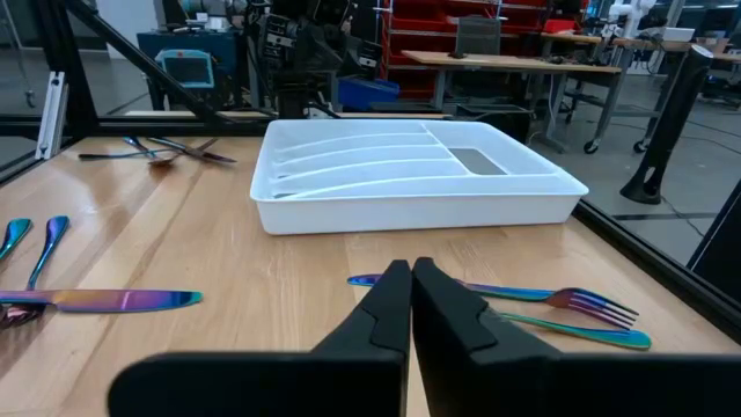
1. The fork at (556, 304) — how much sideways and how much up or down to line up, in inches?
6 inches right, 5 inches down.
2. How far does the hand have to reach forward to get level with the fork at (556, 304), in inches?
7 inches.
